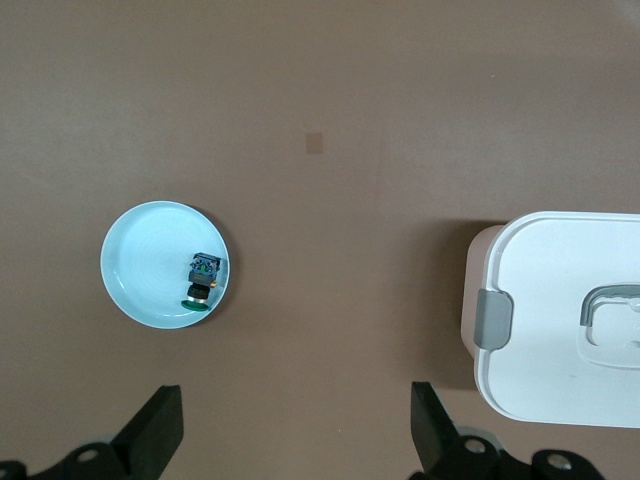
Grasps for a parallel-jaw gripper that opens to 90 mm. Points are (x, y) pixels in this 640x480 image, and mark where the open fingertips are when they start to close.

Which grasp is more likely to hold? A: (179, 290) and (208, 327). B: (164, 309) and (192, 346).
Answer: A

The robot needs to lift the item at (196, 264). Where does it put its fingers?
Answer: [[180, 292], [196, 328]]

